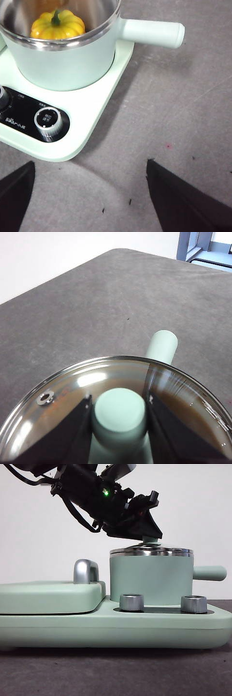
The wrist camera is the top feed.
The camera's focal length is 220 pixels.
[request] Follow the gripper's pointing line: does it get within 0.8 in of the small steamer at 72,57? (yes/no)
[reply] no
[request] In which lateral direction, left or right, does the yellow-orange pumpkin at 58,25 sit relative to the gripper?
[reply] left
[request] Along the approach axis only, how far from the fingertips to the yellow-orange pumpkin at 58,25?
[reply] about 22.0 cm
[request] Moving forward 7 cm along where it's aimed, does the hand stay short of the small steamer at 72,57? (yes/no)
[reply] yes
